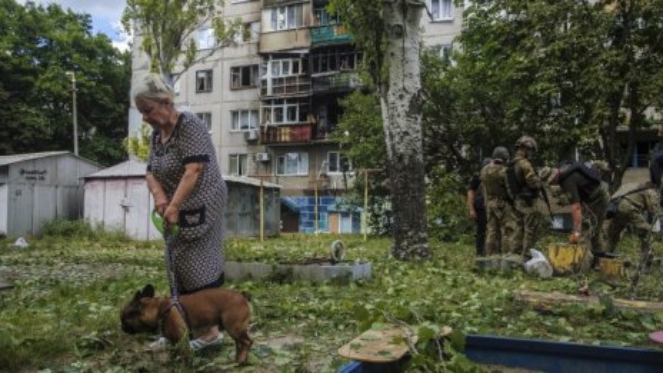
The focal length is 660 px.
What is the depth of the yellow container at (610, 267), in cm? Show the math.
Edge pixels: (599, 267), (624, 267)
Real span: about 34.3 cm
Apparent span = 624 - 599 = 25 px
Distance = focal length * real span / apparent span = 660 * 34.3 / 25 = 905.5 cm
